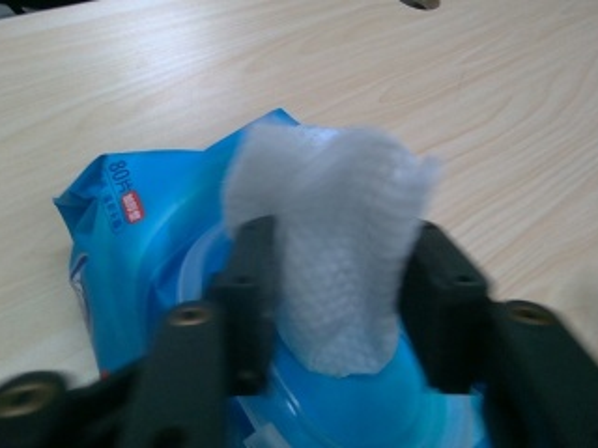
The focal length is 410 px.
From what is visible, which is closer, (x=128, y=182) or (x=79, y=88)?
(x=128, y=182)

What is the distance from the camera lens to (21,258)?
0.612 ft

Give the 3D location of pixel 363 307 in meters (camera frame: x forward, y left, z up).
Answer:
(0.090, -0.014, -0.019)

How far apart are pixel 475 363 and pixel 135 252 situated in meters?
0.095

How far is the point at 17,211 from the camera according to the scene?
19.8 centimetres

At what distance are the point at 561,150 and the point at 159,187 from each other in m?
0.295

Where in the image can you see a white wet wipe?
(335,234)

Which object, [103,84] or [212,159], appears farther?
[103,84]

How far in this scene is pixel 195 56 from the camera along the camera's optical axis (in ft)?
0.916

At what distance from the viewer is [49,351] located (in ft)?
0.553

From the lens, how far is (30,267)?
7.29 inches

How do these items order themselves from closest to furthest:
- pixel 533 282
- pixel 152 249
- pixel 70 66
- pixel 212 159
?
pixel 152 249, pixel 212 159, pixel 533 282, pixel 70 66

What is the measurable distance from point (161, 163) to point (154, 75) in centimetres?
15.0

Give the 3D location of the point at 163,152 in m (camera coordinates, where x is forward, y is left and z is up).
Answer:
(0.146, 0.049, 0.026)

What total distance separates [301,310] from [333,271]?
0.011 meters

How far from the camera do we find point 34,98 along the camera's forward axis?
0.773 ft

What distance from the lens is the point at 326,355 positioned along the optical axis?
9.0cm

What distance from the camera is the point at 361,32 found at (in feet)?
1.086
